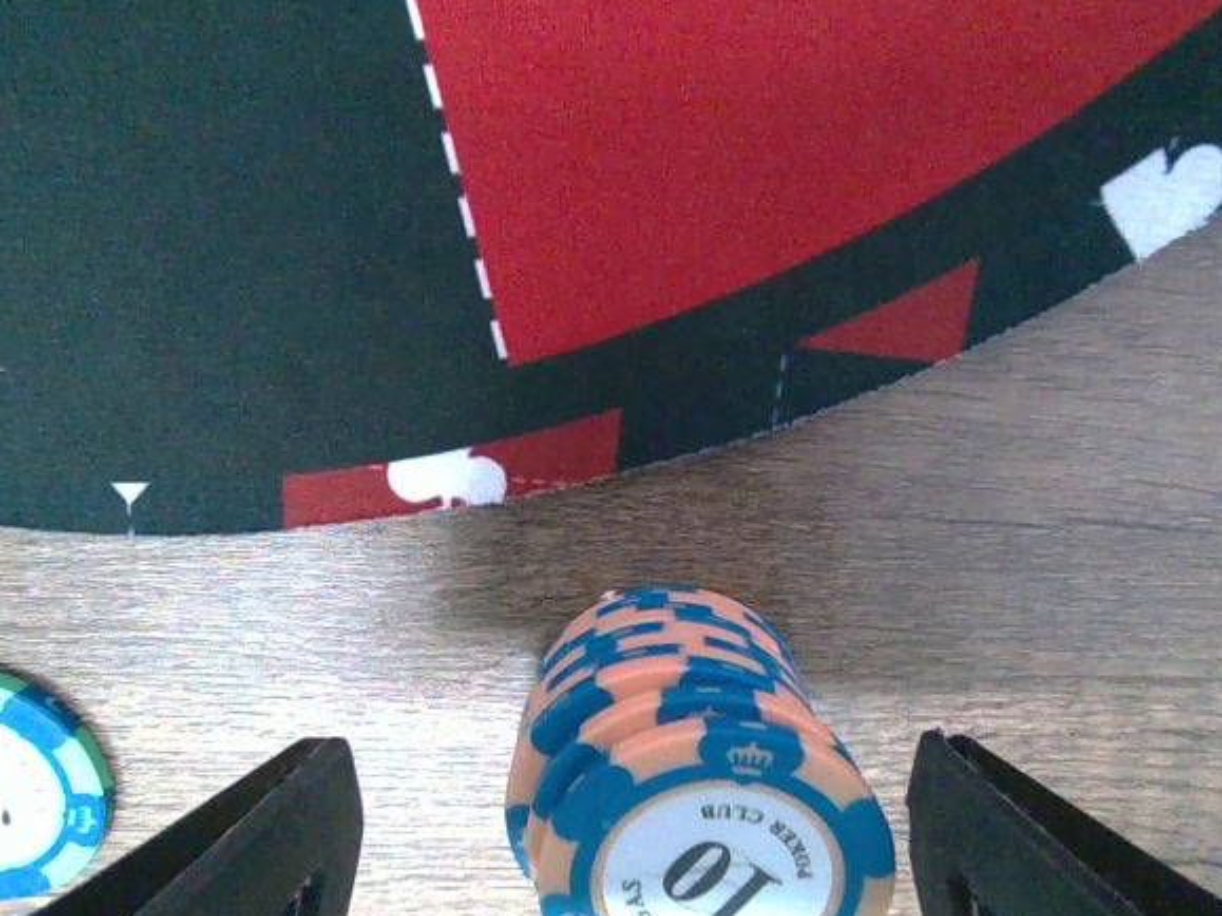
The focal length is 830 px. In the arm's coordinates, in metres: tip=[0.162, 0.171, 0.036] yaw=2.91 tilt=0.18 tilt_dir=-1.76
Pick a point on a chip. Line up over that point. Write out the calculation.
Chip: pixel (30, 784)
Going straight down, the gripper lands at: (634, 786)
Error right in the picture: about -0.091 m
Error up in the picture: about -0.016 m
Picture right, in the arm's axes = (cos(yaw), sin(yaw)) = (cos(2.91), sin(2.91)) = (-0.973, 0.230)
Picture up, in the arm's axes = (-sin(yaw), cos(yaw)) = (-0.230, -0.973)
Move = error right * picture right + error up * picture up = -0.091 * (-0.973, 0.230) + (-0.016) * (-0.230, -0.973) = (0.092, -0.005) m
Target = tip + move = (0.162, 0.171) + (0.092, -0.005) = (0.254, 0.166) m
Length of the move = sqrt(0.092^2 + (-0.005)^2) = 0.092 m
Lined up to begin with (within 0.02 m)? 0.092 >= 0.02, so no
